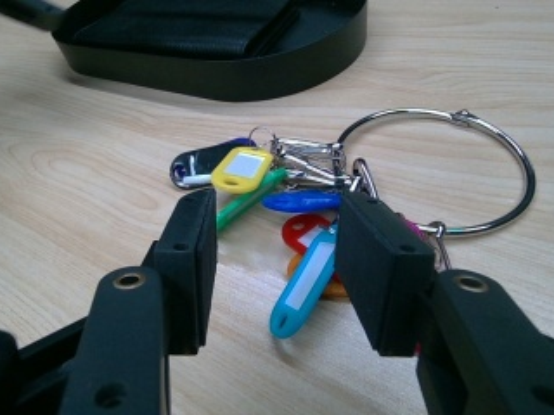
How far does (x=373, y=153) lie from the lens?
202 millimetres

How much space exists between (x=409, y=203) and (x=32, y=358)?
0.157 meters

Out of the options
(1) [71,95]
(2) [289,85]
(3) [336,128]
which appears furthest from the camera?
(1) [71,95]

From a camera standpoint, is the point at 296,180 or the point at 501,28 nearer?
the point at 296,180

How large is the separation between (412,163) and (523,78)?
9.5 cm

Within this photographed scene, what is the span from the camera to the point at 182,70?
25.1 cm

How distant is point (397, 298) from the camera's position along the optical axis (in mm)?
76

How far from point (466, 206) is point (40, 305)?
0.198m

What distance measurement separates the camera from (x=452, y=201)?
174 mm

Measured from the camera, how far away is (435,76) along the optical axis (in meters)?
0.239

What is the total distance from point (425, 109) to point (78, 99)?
0.256 metres

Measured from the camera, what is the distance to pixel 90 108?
0.279 meters

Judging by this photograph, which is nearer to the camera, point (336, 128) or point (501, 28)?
point (336, 128)

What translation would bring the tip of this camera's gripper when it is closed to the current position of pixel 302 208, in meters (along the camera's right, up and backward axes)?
(0.010, 0.006, -0.045)

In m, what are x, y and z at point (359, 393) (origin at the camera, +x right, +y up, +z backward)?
(0.027, -0.062, -0.128)

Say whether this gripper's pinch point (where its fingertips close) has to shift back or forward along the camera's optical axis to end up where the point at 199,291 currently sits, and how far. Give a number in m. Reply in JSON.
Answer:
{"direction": "back", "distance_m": 0.037}

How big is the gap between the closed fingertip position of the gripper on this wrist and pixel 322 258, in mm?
37

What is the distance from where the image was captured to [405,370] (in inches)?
5.15

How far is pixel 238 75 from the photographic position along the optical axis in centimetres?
23.6

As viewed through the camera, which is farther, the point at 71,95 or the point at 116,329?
the point at 71,95

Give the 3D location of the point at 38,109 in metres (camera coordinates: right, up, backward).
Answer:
(-0.194, 0.080, -0.290)

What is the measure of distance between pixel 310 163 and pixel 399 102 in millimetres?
76

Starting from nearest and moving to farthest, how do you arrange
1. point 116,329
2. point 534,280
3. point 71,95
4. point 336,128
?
point 116,329 < point 534,280 < point 336,128 < point 71,95

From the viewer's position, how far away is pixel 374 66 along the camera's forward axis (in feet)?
0.843

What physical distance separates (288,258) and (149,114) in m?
0.159

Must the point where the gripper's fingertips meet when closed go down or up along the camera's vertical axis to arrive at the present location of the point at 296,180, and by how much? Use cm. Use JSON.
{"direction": "up", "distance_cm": 1.9}

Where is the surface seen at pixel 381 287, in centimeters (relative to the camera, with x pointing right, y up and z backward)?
(2.1, -1.6, -7.8)
